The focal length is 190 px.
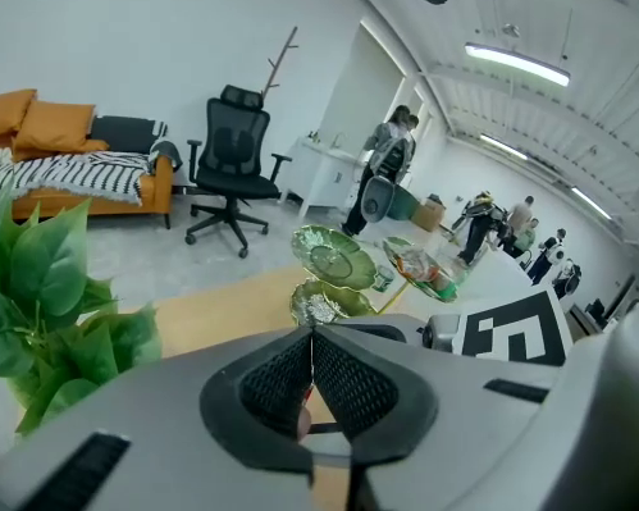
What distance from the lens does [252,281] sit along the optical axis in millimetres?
505

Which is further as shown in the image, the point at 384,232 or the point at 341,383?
the point at 384,232

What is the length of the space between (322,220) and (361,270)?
1.87 metres

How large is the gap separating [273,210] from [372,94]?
221.8cm

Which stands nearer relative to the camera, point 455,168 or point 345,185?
point 345,185

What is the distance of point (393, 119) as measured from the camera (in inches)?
62.11

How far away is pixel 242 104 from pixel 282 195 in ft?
3.86

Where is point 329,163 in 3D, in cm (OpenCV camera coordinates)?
(11.2, -95.5, 186.5)

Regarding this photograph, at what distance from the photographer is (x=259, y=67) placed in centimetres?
119.8

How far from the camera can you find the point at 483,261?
2115 millimetres

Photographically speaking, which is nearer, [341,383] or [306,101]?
[341,383]

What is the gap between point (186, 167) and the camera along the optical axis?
142.0 cm

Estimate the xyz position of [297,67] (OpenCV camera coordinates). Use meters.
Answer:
(-0.202, -1.850, 1.383)

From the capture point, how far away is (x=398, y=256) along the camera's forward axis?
0.32m

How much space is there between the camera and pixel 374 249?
7.101ft

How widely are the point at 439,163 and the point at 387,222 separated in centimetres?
290.7

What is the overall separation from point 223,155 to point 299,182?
95.8 centimetres

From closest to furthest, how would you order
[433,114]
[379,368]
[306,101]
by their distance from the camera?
[379,368] → [306,101] → [433,114]

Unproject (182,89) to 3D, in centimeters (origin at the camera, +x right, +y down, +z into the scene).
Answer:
(-108.0, -127.6, 97.7)

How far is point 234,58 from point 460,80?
322.9 centimetres

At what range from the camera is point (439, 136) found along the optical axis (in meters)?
4.04

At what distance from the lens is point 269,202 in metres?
2.12

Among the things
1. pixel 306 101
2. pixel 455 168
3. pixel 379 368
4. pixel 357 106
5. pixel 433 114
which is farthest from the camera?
pixel 455 168
